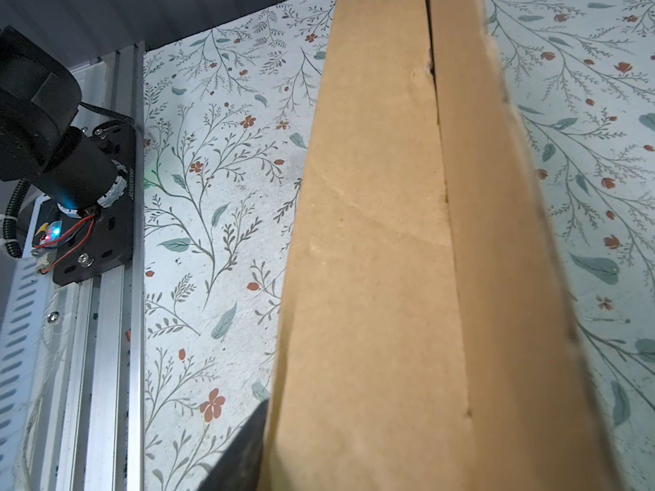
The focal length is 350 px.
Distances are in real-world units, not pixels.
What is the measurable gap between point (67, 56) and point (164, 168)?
1.106 ft

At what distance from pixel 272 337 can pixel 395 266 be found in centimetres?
20.4

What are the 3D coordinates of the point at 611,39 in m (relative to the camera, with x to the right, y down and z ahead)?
(0.319, -0.217, 0.341)

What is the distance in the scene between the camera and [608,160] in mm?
276

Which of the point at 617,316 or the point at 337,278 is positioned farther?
the point at 617,316

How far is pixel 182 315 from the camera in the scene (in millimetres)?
311

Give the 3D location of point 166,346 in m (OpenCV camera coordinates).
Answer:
(-0.126, 0.074, 0.302)

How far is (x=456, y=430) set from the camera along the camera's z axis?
7.4 centimetres

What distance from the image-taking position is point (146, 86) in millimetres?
505

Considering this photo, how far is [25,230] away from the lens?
0.42m

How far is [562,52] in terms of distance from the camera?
35.0cm

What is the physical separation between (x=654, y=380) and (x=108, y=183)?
1.593 feet

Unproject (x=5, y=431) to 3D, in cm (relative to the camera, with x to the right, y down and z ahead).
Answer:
(-23.8, 12.9, 30.0)

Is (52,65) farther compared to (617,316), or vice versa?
(52,65)

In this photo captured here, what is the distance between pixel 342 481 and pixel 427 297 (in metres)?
0.04

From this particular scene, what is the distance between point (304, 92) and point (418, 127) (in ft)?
1.10

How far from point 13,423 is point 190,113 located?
0.33 metres

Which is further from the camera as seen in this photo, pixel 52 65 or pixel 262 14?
pixel 262 14

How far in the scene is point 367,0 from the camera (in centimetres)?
17.4

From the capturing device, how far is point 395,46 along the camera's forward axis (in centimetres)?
14.6

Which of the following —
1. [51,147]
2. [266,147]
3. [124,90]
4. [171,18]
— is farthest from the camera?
[171,18]

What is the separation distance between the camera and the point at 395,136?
0.12 metres

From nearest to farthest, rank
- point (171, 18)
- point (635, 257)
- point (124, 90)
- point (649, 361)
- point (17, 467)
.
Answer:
point (649, 361) → point (635, 257) → point (17, 467) → point (124, 90) → point (171, 18)
